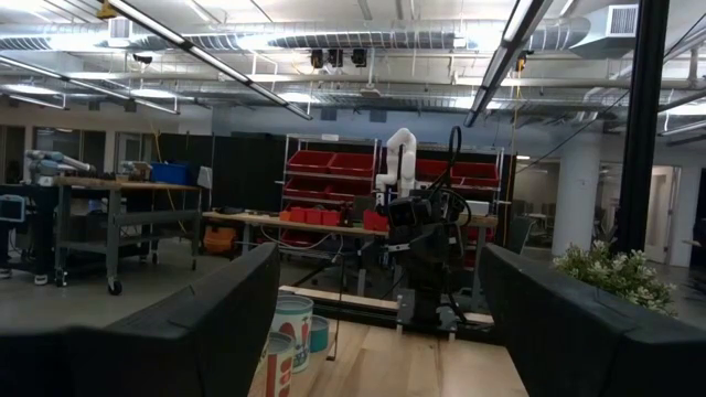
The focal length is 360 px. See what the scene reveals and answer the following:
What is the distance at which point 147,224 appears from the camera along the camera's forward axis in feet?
12.211

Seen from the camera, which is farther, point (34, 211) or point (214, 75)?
point (214, 75)

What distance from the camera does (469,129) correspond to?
15.637ft

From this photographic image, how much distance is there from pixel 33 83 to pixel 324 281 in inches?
193.09

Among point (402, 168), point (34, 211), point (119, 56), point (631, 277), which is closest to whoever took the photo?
point (631, 277)

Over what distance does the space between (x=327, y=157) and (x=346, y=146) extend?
0.293 metres

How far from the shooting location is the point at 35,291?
2.955 metres

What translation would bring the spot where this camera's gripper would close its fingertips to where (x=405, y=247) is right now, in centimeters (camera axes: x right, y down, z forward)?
(7.3, 5.7, 49.3)

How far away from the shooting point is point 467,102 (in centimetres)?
462.2

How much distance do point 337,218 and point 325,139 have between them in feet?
5.394

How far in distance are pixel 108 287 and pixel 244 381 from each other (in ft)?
12.460

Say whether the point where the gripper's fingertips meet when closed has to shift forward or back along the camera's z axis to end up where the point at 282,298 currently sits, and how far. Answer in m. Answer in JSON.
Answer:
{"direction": "forward", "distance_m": 0.398}

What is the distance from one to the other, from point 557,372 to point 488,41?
11.989ft

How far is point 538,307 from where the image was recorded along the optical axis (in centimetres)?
8.0

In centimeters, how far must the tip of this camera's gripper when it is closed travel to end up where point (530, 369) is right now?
4.5

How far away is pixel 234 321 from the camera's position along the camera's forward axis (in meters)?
0.073

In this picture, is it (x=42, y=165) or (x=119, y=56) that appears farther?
(x=119, y=56)

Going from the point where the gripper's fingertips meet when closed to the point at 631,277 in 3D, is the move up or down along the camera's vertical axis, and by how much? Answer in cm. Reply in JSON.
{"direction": "down", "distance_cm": 9.3}

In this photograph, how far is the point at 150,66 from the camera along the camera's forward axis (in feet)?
15.079

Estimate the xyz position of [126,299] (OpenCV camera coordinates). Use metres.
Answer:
(-1.919, 0.814, 2.961)

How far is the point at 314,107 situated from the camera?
16.715 feet

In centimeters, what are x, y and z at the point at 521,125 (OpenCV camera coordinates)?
(215.7, -100.5, 463.5)

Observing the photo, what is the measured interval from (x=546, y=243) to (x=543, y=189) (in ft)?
2.247

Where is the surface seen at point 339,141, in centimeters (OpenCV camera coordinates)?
(-20.9, -76.5, 452.7)

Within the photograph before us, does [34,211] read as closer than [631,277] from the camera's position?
No

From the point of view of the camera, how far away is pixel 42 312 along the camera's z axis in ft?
8.379

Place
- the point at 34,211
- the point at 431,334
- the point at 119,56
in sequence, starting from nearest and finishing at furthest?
the point at 431,334, the point at 34,211, the point at 119,56
